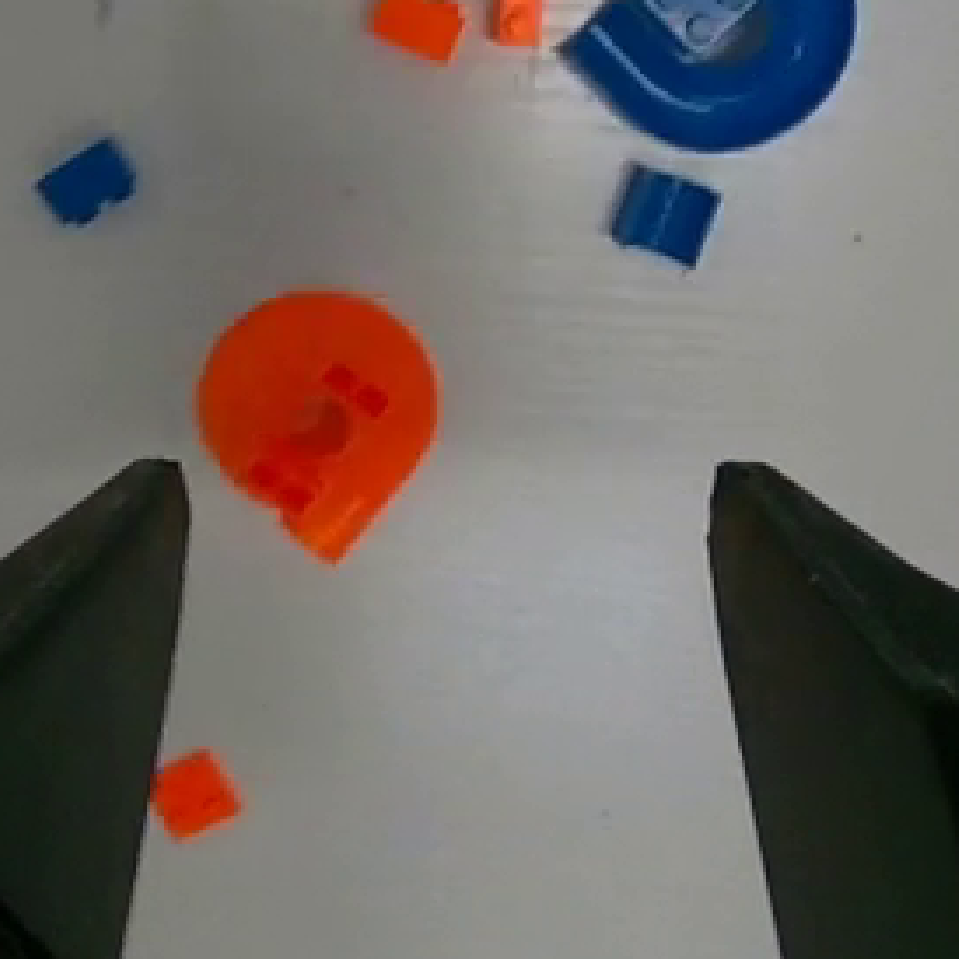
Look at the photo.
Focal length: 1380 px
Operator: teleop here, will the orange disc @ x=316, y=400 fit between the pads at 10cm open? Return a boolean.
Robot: true
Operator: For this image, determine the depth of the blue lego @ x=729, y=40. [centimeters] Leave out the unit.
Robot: 25.2
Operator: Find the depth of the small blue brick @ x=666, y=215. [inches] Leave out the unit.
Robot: 10.5
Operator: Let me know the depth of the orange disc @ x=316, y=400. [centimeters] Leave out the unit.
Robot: 27.0
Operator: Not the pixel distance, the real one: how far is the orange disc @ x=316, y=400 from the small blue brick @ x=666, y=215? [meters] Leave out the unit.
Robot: 0.077
